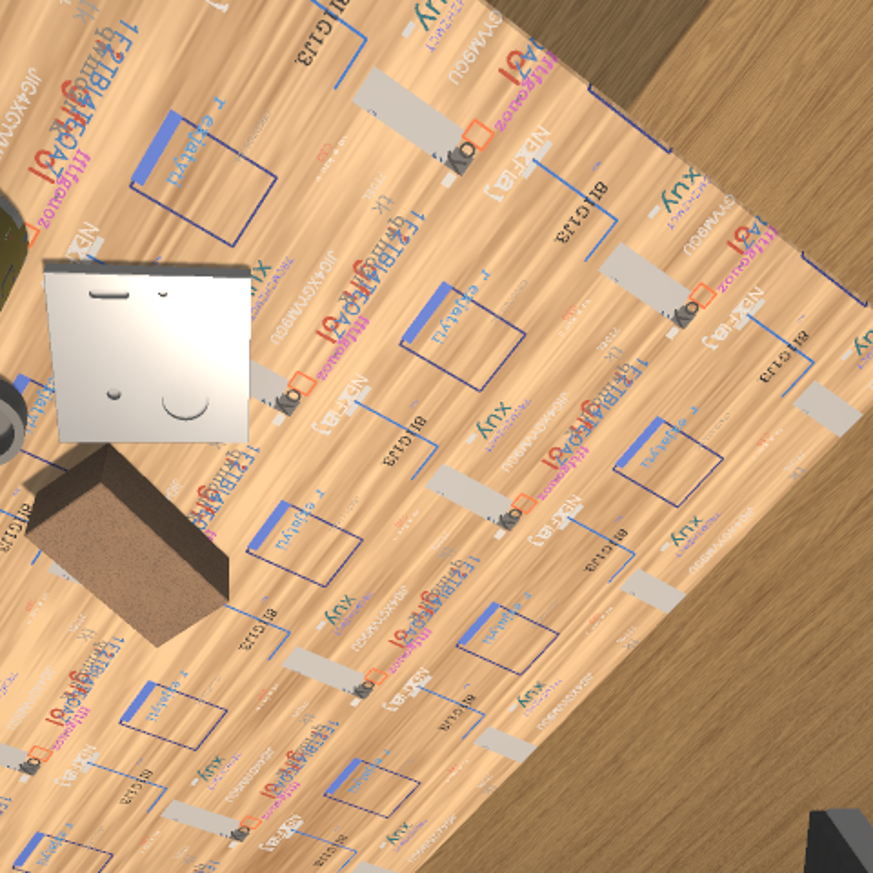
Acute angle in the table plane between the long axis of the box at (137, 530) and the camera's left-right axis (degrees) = 57
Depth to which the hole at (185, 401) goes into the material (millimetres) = 3
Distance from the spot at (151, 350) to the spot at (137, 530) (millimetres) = 98
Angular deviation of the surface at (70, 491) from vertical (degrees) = 1
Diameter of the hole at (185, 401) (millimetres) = 24
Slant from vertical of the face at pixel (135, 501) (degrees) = 1
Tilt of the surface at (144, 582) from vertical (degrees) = 90
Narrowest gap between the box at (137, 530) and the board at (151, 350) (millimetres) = 6
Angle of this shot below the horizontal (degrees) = 57
